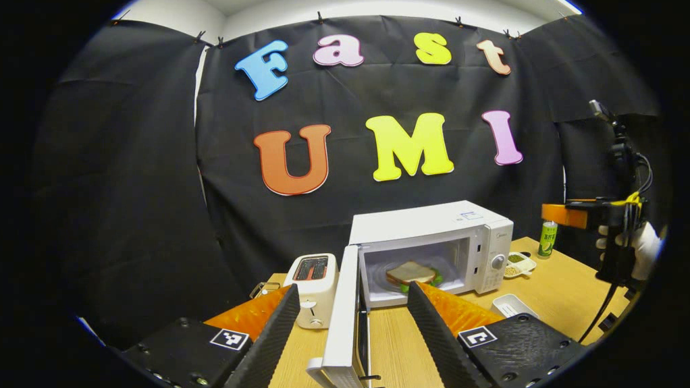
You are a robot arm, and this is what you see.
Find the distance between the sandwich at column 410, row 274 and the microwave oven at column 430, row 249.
15.1 centimetres.
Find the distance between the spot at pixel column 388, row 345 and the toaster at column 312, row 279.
24.5 centimetres.
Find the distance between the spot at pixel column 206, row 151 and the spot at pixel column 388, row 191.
76.2 centimetres.
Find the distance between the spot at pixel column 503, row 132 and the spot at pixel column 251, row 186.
111.2 centimetres.
